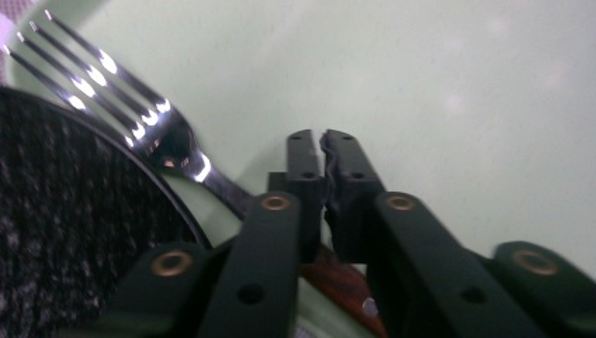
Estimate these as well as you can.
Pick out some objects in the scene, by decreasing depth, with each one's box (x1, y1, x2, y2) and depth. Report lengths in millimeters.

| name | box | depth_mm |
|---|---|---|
| fork with brown handle | [4, 11, 384, 335] | 111 |
| black speckled pan | [0, 87, 209, 337] | 91 |

